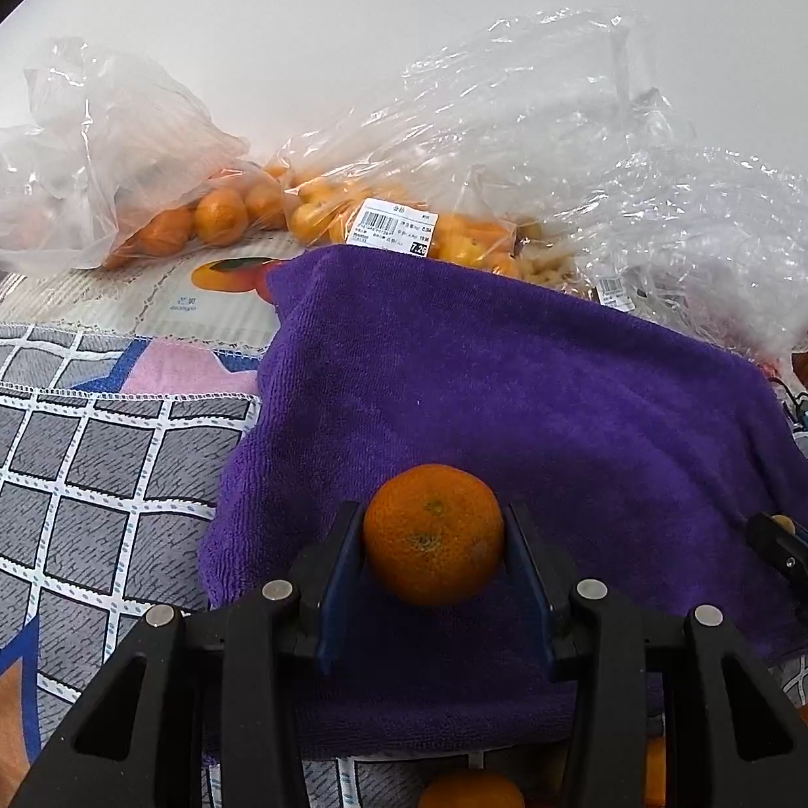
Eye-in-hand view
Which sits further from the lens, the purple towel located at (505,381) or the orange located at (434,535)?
purple towel
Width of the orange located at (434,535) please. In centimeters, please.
3.9
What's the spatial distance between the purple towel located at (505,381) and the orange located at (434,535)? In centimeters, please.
12.1
